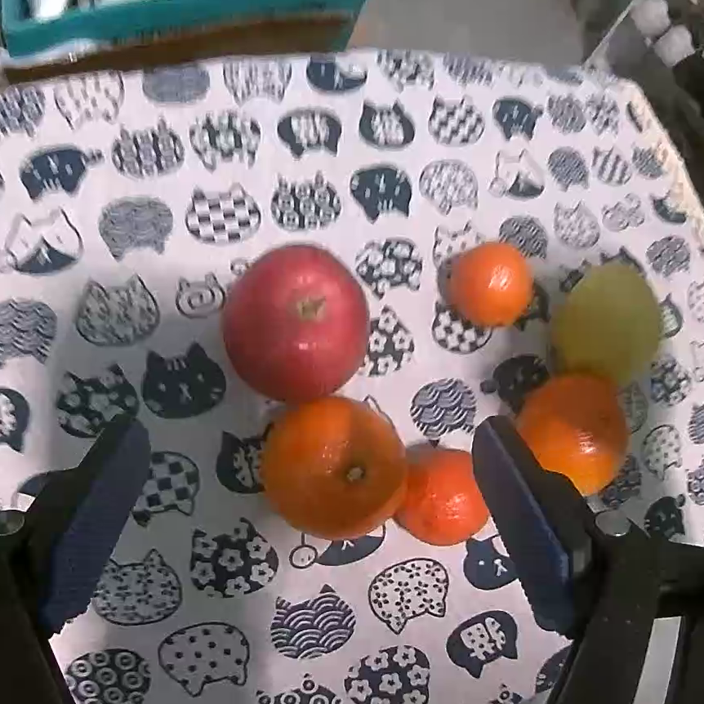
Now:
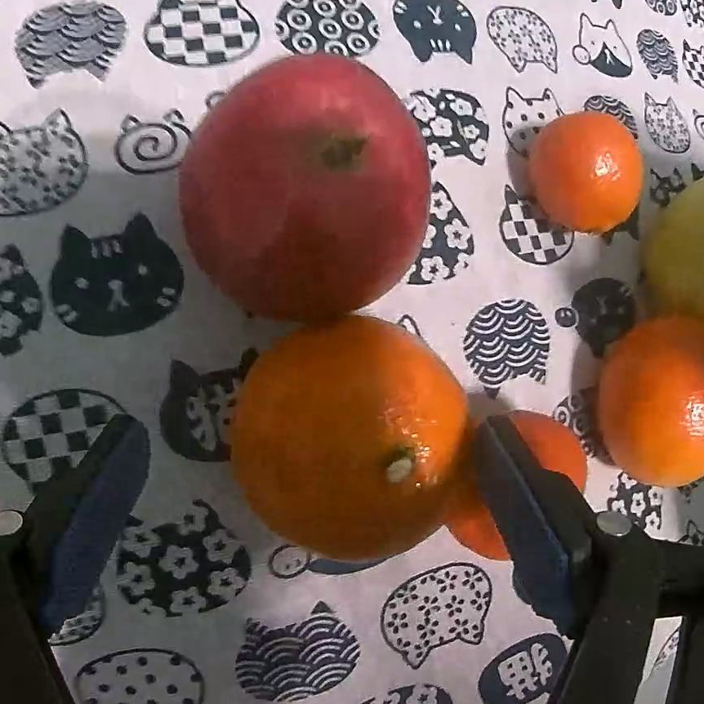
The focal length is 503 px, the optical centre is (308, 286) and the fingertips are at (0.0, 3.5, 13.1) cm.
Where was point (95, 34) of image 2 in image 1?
[152, 221]
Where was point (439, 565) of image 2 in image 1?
[406, 559]
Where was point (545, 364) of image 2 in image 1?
[474, 420]
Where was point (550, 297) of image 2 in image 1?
[474, 374]
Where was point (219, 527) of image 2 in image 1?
[256, 535]
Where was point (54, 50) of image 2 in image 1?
[126, 232]
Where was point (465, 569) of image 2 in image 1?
[426, 562]
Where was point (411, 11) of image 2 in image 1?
[363, 184]
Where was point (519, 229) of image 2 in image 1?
[447, 331]
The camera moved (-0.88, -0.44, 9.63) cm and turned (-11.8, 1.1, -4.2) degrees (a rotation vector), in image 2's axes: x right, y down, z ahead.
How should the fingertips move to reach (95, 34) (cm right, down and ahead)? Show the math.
In image 1: (152, 221)
Lens distortion: too large to triangulate
Depth ≈ 15.0 cm
Right of the camera ≈ -7.5 cm
Down from the camera ≈ -8.9 cm
From the fingertips = (right, down, depth) - fingertips = (-7.5, -8.9, 15.0) - (0.0, 3.5, 13.1) = (-7.5, -12.4, 1.9) cm
Is that point where the fingertips would close? no
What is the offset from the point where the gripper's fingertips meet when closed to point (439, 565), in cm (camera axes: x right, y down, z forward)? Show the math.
In image 1: (406, 559)
Lens distortion: significant, but it mostly cancels in the depth
Corrected for the turn = (406, 559) rotated by (11.8, -1.1, 4.2) degrees = (373, 442)
Disparity in y = 442 - 565 = -123 px
Pixels from centre = 442 - 286 = 156 px
Depth = (focal length × move down - pixels from centre × move ahead) / disparity = (503 × (-0.44) - 156 × 9.63) / (-123) = (-221.32 - 1502.28) / (-123) = -1723.6 / (-123) = 14.0 cm
Right of the camera ≈ 4.2 cm
Down from the camera ≈ 9.0 cm
From the fingertips = (right, down, depth) - fingertips = (4.2, 9.0, 14.0) - (0.0, 3.5, 13.1) = (4.2, 5.5, 0.9) cm
Is that point where the fingertips would close? no
